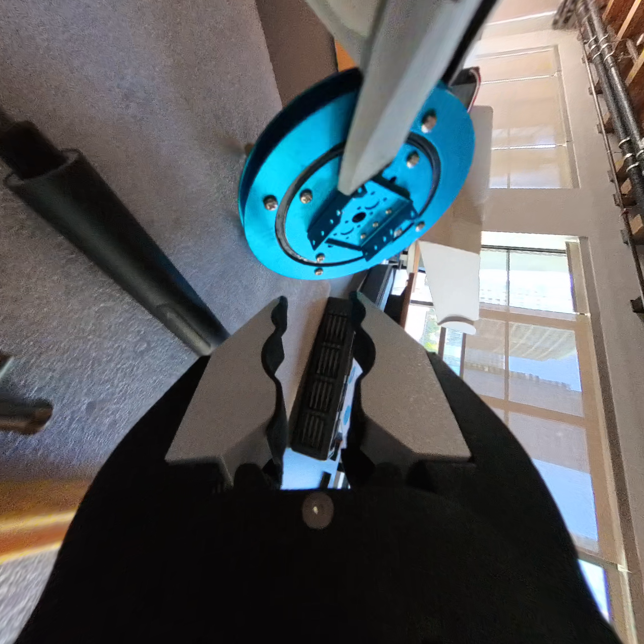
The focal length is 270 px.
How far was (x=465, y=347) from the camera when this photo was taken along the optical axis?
11.708 feet

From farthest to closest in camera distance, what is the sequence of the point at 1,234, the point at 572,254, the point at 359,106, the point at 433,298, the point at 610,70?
the point at 610,70, the point at 572,254, the point at 433,298, the point at 359,106, the point at 1,234

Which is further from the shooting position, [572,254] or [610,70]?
[610,70]

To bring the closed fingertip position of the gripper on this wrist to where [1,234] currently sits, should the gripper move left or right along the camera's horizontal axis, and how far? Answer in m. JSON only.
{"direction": "left", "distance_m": 0.072}

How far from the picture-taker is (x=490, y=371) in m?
3.360

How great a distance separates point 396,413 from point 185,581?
54mm

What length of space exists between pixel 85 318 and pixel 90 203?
3.4 cm

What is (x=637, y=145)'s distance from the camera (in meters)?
3.290

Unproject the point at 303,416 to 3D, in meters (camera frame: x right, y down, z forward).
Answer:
(-0.020, 0.101, 0.288)

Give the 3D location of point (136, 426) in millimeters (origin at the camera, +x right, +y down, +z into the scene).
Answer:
(-48, 27, 70)

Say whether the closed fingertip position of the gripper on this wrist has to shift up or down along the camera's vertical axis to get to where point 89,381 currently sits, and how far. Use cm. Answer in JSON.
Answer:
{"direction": "down", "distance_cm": 3.2}

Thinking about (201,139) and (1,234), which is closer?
(1,234)

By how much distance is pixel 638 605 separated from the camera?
7.046 ft

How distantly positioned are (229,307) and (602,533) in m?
4.006

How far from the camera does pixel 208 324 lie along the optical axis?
0.376 feet

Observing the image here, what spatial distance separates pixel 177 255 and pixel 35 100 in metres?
0.052

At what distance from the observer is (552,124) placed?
4.697 metres

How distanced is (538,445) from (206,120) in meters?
3.942

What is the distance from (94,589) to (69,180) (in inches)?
3.19

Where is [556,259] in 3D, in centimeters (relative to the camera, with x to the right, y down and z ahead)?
(335.5, -89.1, 386.9)

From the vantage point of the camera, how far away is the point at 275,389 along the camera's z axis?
3.15 inches

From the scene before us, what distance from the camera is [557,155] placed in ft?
14.407

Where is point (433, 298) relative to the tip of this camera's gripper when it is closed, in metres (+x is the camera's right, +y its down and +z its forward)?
(0.219, -0.033, 0.371)

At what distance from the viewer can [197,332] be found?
0.112m

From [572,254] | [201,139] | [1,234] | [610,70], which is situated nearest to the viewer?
[1,234]

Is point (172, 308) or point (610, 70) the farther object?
point (610, 70)

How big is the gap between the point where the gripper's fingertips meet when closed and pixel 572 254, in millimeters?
5038
